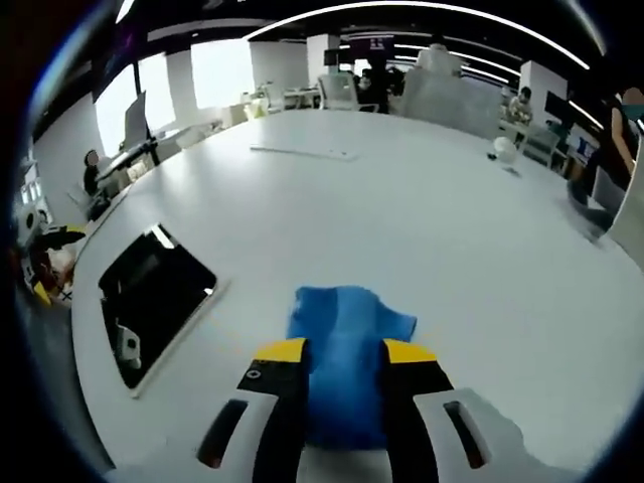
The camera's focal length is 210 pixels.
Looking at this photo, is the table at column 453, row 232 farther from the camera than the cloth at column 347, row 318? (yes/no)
Yes
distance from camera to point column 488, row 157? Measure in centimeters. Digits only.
45.6
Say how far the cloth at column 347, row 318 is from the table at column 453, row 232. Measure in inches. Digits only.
6.8
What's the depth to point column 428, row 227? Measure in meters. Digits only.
0.232
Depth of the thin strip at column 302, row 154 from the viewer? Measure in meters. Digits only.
0.418
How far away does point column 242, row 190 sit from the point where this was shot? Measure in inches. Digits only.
12.3
